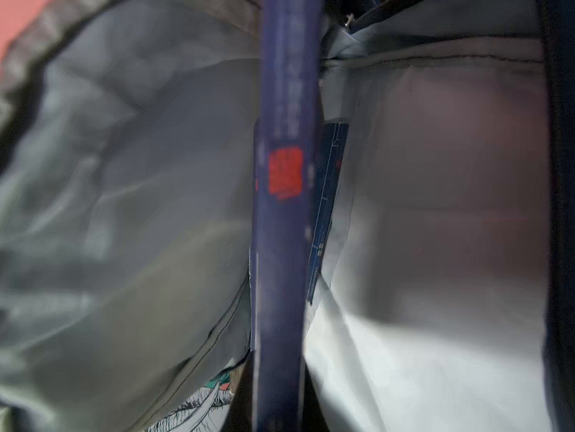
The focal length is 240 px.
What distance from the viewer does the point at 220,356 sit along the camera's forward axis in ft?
0.689

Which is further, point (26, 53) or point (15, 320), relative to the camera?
point (15, 320)

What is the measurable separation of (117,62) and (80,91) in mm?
13

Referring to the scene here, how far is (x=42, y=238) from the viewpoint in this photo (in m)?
0.075

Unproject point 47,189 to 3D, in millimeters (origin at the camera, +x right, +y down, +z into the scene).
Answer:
(-73, -7, 68)

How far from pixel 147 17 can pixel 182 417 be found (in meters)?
0.867

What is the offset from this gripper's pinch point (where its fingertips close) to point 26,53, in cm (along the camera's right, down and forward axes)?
(-5.6, -9.0, -3.7)

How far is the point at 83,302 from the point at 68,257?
25 mm

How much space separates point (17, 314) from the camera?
7.9 centimetres

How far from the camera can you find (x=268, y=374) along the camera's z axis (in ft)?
0.185

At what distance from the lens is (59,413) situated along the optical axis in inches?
4.01

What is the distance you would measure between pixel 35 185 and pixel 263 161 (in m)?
0.070

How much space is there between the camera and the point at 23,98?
5.8 cm

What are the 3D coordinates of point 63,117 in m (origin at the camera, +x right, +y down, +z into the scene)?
(-0.062, -0.026, 0.064)

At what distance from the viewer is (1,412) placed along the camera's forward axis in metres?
0.086

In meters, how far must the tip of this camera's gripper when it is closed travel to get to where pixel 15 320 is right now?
0.093

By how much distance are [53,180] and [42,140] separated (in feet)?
0.038

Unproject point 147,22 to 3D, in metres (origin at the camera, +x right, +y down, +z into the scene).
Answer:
(-0.039, -0.050, 0.065)

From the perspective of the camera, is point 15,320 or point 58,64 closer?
point 58,64

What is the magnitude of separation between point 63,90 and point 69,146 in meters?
0.014

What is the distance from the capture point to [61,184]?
0.071 metres

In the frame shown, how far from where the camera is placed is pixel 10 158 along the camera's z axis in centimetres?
6.0
